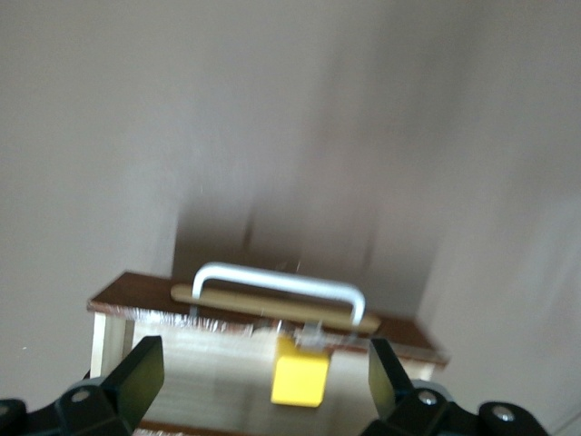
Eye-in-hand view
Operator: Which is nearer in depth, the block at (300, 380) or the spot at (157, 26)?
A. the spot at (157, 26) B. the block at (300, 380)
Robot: B
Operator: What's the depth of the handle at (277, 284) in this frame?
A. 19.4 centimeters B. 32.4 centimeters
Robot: B
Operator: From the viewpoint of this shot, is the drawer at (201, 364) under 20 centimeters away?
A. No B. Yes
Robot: A
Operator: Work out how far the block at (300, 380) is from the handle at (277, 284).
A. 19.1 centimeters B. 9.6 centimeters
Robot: B
